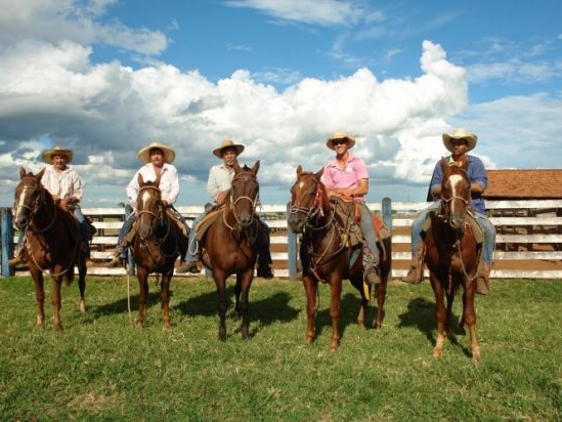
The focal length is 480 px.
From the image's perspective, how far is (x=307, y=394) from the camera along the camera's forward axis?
17.5 feet

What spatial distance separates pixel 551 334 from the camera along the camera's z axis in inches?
298

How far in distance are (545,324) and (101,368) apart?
720cm

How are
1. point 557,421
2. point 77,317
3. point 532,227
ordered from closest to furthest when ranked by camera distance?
point 557,421 < point 77,317 < point 532,227

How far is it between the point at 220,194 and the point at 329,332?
309 centimetres

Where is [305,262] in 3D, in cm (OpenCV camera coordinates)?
(39, 82, 756)

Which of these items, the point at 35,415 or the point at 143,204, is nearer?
the point at 35,415

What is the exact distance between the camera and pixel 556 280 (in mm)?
12931

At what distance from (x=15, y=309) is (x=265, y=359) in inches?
250

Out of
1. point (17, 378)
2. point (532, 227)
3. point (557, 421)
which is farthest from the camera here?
point (532, 227)

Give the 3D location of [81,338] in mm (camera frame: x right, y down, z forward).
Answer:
(-3188, 2035, 7645)

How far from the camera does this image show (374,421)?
472cm

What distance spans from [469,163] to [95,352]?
6.23 meters

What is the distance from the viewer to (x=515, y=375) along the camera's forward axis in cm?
569

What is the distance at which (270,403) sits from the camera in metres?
5.13

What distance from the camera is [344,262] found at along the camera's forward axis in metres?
7.45

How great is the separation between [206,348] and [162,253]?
2.37m

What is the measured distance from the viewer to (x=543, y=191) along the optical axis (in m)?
29.7

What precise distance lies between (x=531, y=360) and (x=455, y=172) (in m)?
2.67

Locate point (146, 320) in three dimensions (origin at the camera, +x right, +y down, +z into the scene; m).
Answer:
(-2.60, 2.11, 9.28)

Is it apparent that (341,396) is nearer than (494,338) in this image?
Yes

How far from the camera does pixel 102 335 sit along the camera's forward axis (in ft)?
25.8

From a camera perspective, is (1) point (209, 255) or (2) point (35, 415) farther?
(1) point (209, 255)
